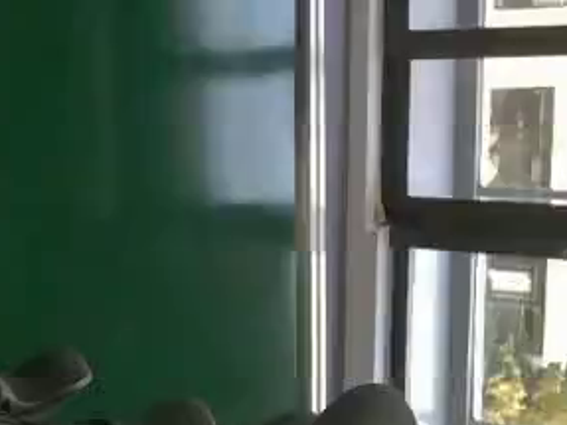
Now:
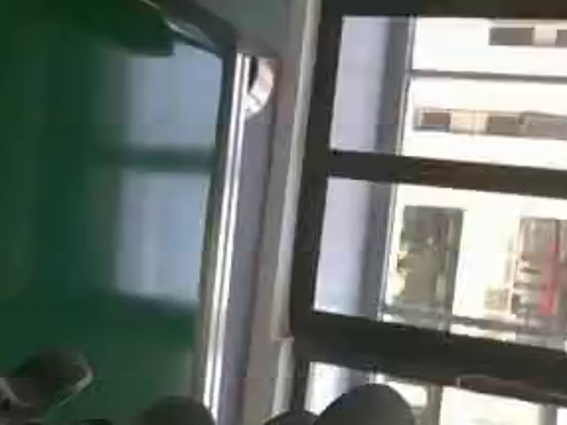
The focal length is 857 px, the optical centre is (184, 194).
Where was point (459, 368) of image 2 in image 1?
[564, 241]
